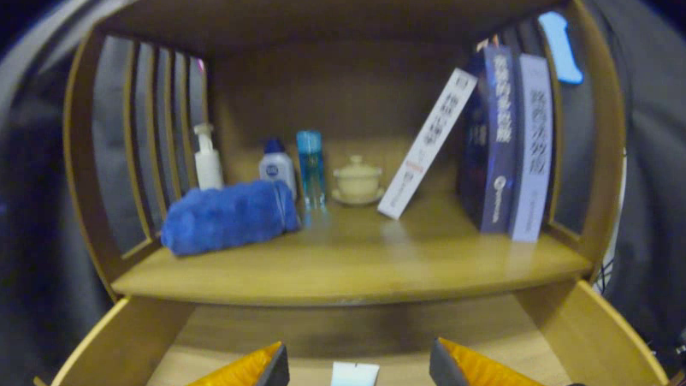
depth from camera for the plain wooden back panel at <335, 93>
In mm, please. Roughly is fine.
Approx. 518 mm
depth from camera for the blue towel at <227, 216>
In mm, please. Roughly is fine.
Approx. 309 mm
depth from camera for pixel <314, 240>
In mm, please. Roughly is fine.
Approx. 331 mm
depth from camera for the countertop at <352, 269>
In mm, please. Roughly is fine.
Approx. 253 mm
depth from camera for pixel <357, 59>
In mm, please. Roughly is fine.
Approx. 499 mm
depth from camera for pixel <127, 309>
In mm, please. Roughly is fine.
Approx. 217 mm
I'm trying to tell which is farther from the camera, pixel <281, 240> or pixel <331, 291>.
Pixel <281, 240>
